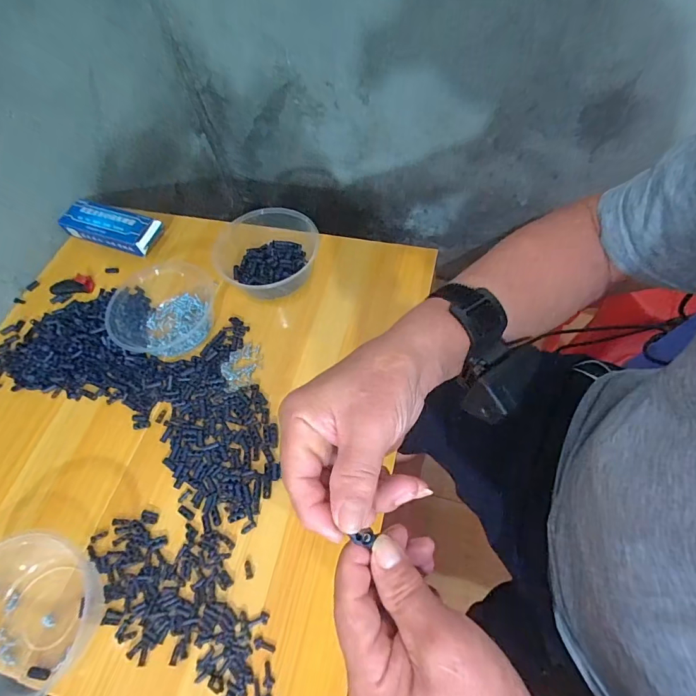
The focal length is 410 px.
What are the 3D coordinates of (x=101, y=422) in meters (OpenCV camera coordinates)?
(-0.300, 0.091, 0.498)

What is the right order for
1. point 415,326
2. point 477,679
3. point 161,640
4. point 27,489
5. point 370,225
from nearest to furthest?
1. point 477,679
2. point 415,326
3. point 161,640
4. point 27,489
5. point 370,225

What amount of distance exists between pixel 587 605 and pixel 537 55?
2.462 ft

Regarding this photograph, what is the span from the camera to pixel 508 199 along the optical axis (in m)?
0.939

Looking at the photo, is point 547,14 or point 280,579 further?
point 547,14

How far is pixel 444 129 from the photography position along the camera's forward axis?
0.803m

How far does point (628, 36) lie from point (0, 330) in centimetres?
102.1

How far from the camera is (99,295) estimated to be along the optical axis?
0.595 m

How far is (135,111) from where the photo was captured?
0.748 meters

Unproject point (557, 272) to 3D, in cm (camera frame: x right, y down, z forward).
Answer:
(15.5, -5.6, 30.3)

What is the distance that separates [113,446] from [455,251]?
91.6 centimetres

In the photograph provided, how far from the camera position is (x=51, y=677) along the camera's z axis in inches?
14.74

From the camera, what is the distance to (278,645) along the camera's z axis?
380mm

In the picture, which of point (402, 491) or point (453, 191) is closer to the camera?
point (402, 491)

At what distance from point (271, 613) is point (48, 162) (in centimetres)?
73.6

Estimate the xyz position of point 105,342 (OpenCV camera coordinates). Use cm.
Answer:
(-31.7, -0.8, 53.6)

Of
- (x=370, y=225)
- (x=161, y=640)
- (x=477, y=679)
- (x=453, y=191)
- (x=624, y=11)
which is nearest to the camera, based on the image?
(x=477, y=679)

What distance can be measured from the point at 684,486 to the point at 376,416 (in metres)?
0.183

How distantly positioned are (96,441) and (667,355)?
67.6cm

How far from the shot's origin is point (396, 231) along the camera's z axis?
106.0cm

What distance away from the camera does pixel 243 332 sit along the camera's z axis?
1.786ft

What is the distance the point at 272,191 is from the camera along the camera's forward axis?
1.025m
